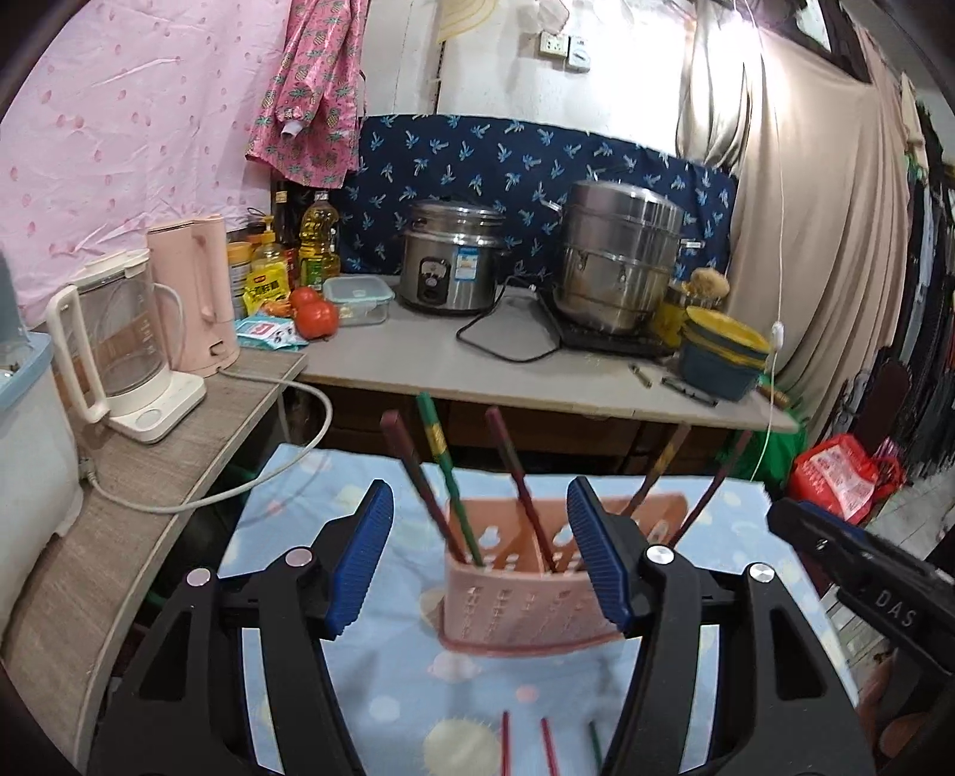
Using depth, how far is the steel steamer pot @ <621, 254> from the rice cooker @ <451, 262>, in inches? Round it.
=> 14 inches
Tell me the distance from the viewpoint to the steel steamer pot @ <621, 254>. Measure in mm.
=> 673 millimeters
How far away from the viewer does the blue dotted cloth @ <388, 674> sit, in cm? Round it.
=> 23 centimeters
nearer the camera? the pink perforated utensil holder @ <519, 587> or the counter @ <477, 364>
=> the pink perforated utensil holder
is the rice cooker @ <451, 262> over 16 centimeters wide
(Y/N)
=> Y
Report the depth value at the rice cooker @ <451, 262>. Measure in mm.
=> 774 millimeters
